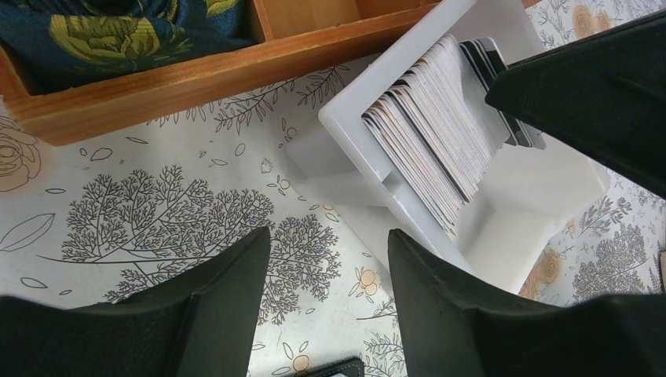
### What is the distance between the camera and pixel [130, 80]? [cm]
10.8 cm.

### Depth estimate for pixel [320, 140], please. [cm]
14.1 cm.

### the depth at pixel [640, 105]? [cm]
10.4 cm.

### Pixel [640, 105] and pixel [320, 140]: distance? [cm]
10.8 cm.

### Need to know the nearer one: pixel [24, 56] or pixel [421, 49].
Pixel [24, 56].

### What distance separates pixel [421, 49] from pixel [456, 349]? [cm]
10.6 cm.

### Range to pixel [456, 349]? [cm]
6.8 cm.

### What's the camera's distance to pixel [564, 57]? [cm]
11.0 cm.

